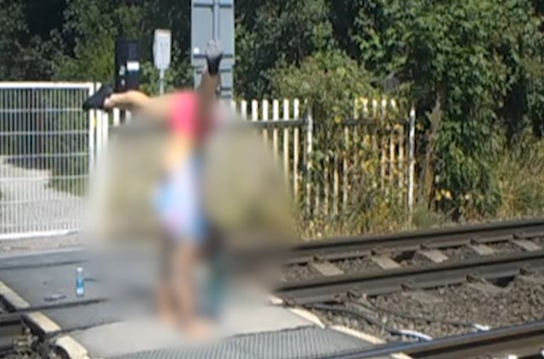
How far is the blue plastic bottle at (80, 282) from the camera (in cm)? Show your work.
Endpoints: (79, 266), (79, 297)
Physical span: about 25.0 cm
Apparent span = 297 - 266 = 31 px
Focal length: about 1070 px
Distance = focal length * physical span / apparent span = 1070 * 25.0 / 31 = 862.9 cm
